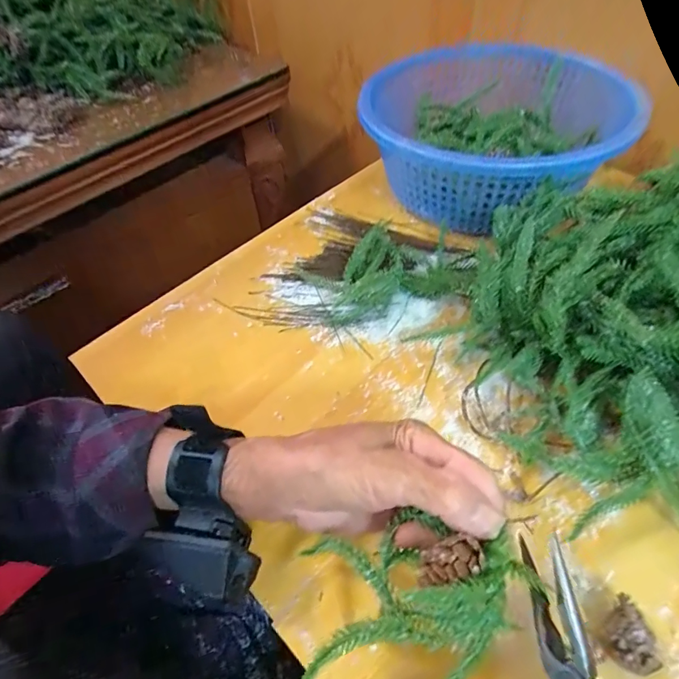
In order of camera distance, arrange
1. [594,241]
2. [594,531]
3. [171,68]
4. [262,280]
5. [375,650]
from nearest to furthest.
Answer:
[375,650] < [594,531] < [594,241] < [262,280] < [171,68]

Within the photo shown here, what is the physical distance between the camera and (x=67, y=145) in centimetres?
60.2

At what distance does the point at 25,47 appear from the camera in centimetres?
65.8

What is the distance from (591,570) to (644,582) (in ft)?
0.097

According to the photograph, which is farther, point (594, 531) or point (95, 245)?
point (95, 245)

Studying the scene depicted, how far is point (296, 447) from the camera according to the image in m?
0.232

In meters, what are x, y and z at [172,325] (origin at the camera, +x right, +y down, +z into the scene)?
(-0.160, -0.013, 0.424)

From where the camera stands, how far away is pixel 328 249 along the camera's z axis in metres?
0.479

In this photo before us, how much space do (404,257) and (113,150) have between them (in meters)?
0.439

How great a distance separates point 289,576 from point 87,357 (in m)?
0.276

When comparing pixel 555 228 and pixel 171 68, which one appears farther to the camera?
pixel 171 68

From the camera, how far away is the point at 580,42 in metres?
0.561

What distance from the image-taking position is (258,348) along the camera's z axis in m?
0.401

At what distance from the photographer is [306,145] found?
1.011 m

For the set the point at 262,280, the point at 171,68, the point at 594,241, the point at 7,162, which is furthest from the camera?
the point at 171,68

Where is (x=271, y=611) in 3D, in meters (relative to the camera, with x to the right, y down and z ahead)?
(-0.041, 0.167, 0.271)

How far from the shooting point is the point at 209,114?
664 millimetres

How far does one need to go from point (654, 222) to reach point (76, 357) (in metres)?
0.490

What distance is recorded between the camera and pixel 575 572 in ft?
0.894

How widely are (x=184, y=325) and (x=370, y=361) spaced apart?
0.606 feet

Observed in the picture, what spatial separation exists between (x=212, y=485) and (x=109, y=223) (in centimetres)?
60.5

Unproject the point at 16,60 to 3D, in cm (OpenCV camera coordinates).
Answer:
(-47.7, -41.2, 65.1)

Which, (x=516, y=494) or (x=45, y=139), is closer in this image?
(x=516, y=494)
